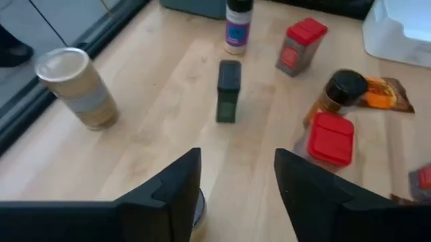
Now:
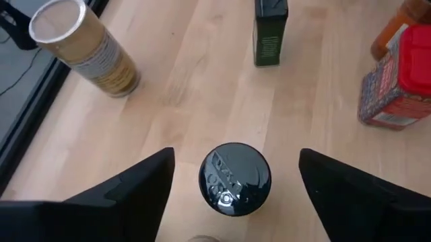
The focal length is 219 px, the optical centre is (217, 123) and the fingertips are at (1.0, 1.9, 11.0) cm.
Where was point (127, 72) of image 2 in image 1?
[108, 111]
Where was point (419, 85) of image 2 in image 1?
[319, 154]
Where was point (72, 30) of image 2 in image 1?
[73, 75]
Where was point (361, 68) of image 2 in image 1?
[295, 134]
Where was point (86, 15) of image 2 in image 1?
[87, 65]
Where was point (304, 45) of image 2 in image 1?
[256, 111]
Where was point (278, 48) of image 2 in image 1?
[233, 111]
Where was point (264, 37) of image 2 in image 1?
[222, 102]
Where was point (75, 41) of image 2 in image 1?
[73, 83]
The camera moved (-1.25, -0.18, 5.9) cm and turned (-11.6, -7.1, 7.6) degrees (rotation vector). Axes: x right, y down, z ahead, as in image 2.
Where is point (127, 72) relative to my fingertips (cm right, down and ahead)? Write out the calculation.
Match in image 1: (108, 111)
Lens distortion: small
Without the rotation = (108, 111) rotated by (11.6, 7.1, -7.6) degrees = (134, 80)
Parallax in y = 80 - 72 = 8 px, too small to triangulate
Depth by eye: about 27.3 cm
Right of the camera = (x - centre x) * depth / focal length = (127 - 217) * 27.3 / 219 = -11.2 cm
Down from the camera = (y - centre y) * depth / focal length = (72 - 123) * 27.3 / 219 = -6.4 cm
From the fingertips = (right, down, depth) - fingertips = (-11.2, -6.4, 27.3) - (1.0, 1.9, 11.0) = (-12.2, -8.3, 16.3) cm
Between the fingers? no
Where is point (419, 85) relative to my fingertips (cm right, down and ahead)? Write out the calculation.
Match in image 1: (319, 154)
Lens distortion: small
Without the rotation = (319, 154) rotated by (11.6, 7.1, -7.6) degrees = (354, 94)
Parallax in x = 354 - 419 = -65 px
Pixels from centre = 354 - 217 = 137 px
Depth = (focal length * move right - pixels from centre * move ahead) / parallax = (219 * (-1.25) - 137 * 5.9) / (-65) = (-273.75 - 808.3) / (-65) = -1082.05 / (-65) = 16.6 cm
Right of the camera: about 15.6 cm
Down from the camera: about -2.9 cm
From the fingertips = (right, down, depth) - fingertips = (15.6, -2.9, 16.6) - (1.0, 1.9, 11.0) = (14.6, -4.8, 5.6) cm
Between the fingers? no
